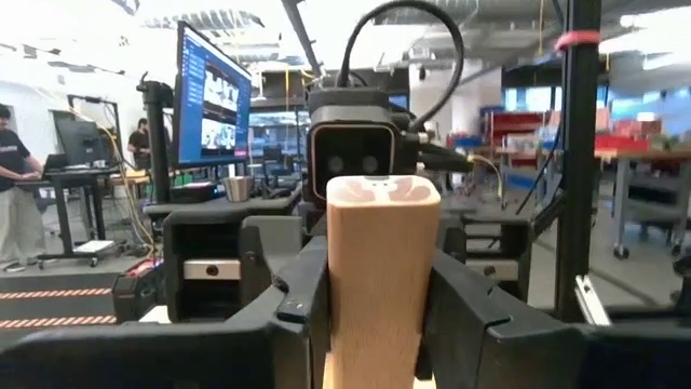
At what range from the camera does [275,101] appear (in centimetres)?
522.0

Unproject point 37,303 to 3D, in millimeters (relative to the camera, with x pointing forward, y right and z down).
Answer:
(2690, -2421, 818)

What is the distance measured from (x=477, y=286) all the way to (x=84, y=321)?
10.088 feet

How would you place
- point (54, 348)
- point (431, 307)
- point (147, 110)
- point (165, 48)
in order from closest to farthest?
point (54, 348) → point (431, 307) → point (147, 110) → point (165, 48)

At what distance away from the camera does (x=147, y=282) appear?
7.149 feet

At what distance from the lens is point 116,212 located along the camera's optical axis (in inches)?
163.20

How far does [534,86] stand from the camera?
496.8 cm

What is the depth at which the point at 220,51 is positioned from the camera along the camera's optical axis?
1250 mm

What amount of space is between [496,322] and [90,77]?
5848 mm

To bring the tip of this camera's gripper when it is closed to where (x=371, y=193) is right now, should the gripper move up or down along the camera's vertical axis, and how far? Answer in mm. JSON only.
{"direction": "up", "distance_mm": 20}

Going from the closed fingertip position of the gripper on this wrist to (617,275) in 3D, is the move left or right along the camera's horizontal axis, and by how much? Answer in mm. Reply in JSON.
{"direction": "right", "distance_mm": 2126}

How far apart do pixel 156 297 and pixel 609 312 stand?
2.392 m

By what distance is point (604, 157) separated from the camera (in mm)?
3203

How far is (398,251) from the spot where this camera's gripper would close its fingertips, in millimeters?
28

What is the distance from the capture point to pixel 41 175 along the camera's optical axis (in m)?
3.325

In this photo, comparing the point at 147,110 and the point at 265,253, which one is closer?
the point at 265,253

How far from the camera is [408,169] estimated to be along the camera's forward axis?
182 millimetres

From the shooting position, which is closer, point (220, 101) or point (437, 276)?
point (437, 276)

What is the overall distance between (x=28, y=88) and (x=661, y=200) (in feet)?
22.651

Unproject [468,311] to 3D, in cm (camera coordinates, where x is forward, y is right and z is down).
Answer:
(6.6, 2.3, 2.2)

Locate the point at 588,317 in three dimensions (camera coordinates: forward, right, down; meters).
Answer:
(0.502, 0.349, 0.173)

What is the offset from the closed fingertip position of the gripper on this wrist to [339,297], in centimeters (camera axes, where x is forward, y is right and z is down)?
(-2.4, -1.2, 0.5)

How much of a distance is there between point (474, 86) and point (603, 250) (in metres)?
2.983

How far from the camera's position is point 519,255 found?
7.33 inches

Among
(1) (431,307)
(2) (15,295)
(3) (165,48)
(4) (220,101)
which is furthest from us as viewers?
(3) (165,48)

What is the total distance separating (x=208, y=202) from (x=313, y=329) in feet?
3.847

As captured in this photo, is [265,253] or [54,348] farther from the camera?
[265,253]
